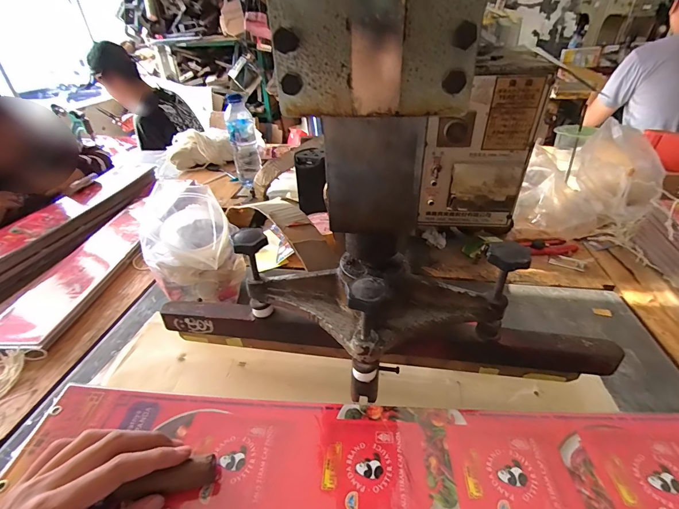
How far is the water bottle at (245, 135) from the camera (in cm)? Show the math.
Endpoints: (230, 94), (251, 187)
Actual size ~ 24.6 cm
Size in the image = sqrt((251 - 230)**2 + (187 - 94)**2) = 95 px
Focal length ~ 340 px
Depth = focal length * actual size / size in the image = 340 * 24.6 / 95 = 88.0 cm
